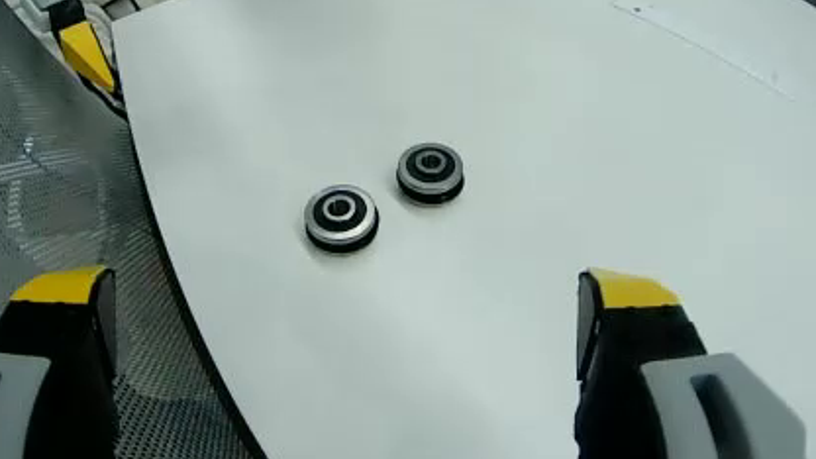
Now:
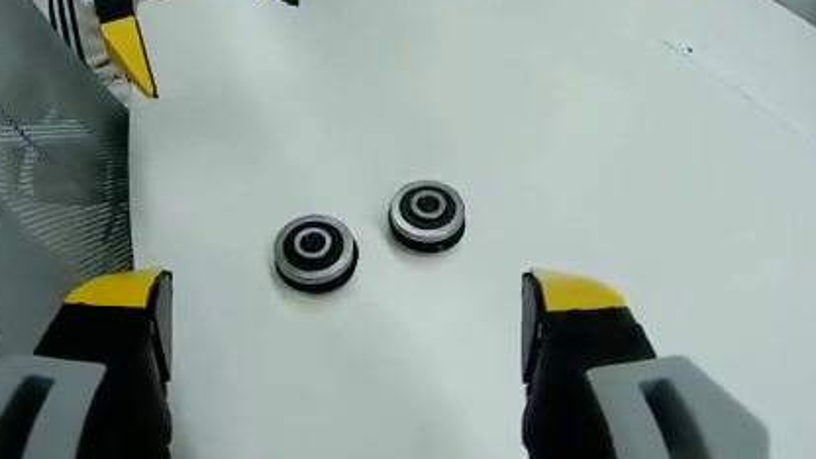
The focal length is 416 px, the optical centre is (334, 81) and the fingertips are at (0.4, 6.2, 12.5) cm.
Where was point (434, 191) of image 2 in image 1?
[434, 151]
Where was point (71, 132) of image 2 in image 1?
[80, 155]
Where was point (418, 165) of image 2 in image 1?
[412, 131]
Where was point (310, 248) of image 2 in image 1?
[338, 212]
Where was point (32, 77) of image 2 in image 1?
[37, 105]
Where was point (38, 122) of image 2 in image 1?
[48, 149]
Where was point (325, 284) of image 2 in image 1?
[353, 243]
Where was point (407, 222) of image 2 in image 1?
[414, 179]
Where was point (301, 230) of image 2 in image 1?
[327, 198]
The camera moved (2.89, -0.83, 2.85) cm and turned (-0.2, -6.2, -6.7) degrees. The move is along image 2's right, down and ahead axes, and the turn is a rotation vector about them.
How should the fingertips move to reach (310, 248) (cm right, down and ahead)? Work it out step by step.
Match in image 1: (338, 212)
Lens distortion: small
Corrected for the turn = (338, 212) rotated by (0.2, 6.2, 6.7) degrees = (368, 213)
Parallax in x = 368 - 310 = 58 px
Pixels from centre = 368 - 334 = 34 px
Depth = (focal length · move right - pixels from centre · move ahead) / parallax = (416 · 2.89 - 34 · 2.85) / 58 = (1202.24 - 96.9) / 58 = 1105.34 / 58 = 19.1 cm
Right of the camera ≈ -1.2 cm
Down from the camera ≈ 8.1 cm
Offset = (right, down, depth) - fingertips = (-1.2, 8.1, 19.1) - (0.4, 6.2, 12.5) = (-1.6, 1.9, 6.6) cm
If I closed now, would that point be between the fingertips? no
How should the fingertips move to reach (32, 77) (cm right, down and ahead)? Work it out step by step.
Match in image 1: (37, 105)
Lens distortion: too large to triangulate
Depth by eye ≈ 24.2 cm
Right of the camera ≈ -21.8 cm
Down from the camera ≈ -0.3 cm
Offset = (right, down, depth) - fingertips = (-21.8, -0.3, 24.2) - (0.4, 6.2, 12.5) = (-22.2, -6.5, 11.7) cm
If I closed now, would that point be between the fingertips? no
